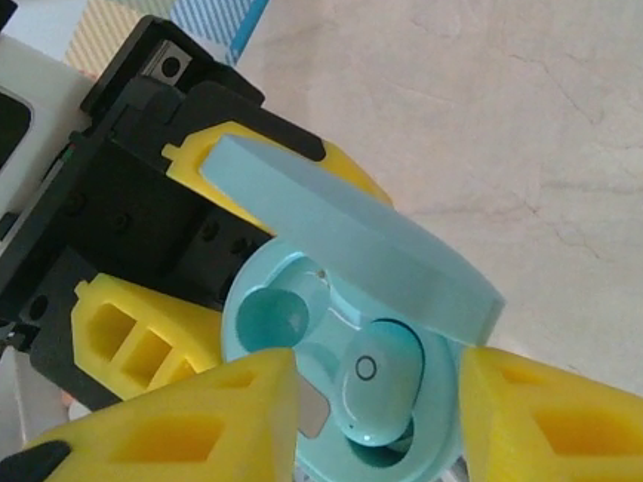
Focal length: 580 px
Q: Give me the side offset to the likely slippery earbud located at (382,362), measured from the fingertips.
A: 0.001 m to the right.
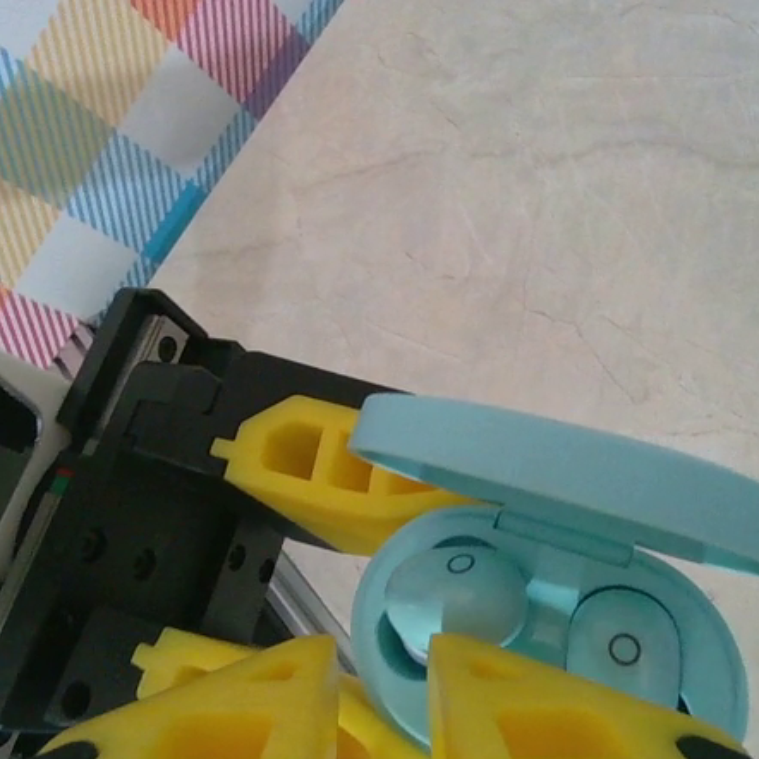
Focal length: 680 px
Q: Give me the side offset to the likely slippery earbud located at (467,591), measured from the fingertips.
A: 0.013 m to the right.
